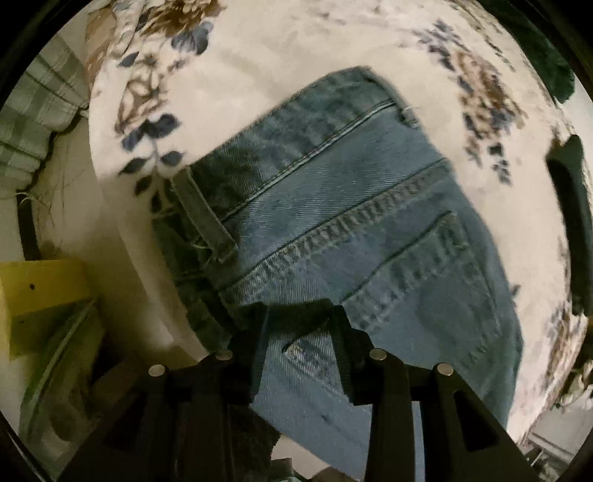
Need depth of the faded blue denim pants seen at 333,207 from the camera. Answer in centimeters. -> ~12.4 cm
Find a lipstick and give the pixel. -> This photo doesn't show any lipstick.
